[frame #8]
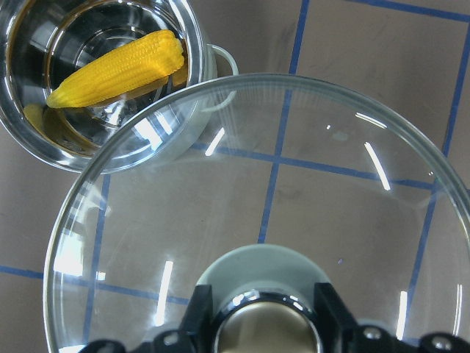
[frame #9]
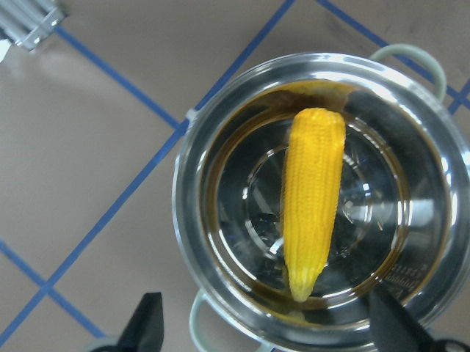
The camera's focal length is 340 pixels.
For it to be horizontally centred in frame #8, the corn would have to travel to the right.
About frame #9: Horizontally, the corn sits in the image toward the right.
